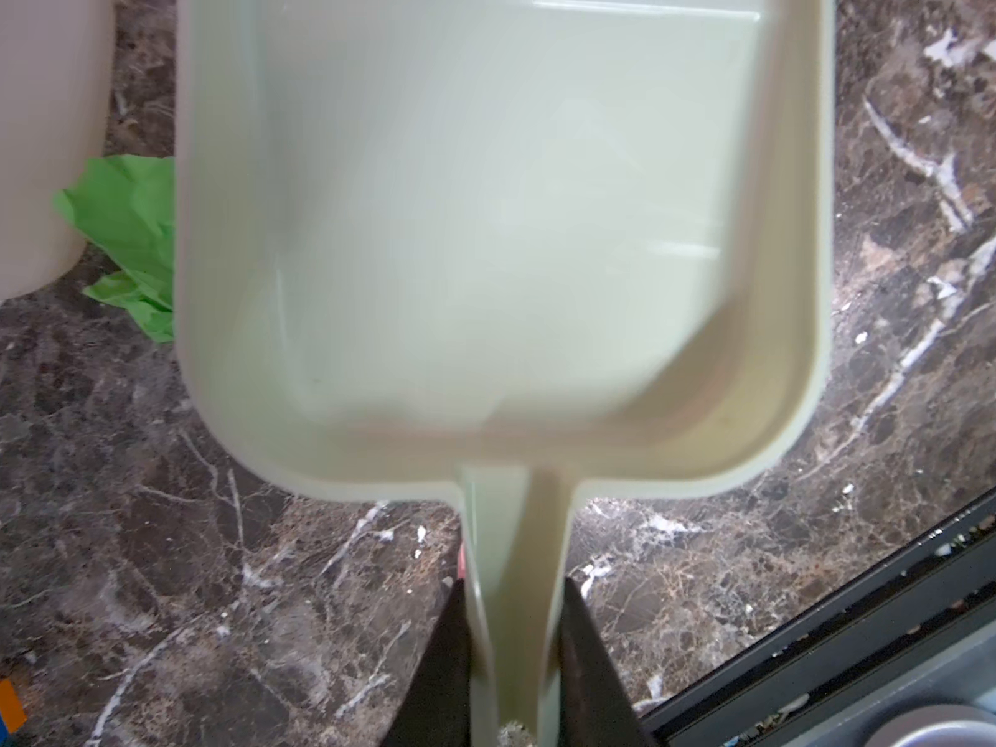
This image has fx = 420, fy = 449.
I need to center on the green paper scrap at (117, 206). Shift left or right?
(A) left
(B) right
A
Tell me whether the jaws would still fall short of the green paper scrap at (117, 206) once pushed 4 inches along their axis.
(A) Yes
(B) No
A
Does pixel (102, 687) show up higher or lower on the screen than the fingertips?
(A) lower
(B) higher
A
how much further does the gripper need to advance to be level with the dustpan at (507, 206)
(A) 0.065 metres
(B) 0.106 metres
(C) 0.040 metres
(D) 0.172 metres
C
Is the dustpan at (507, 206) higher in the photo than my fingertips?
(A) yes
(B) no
A
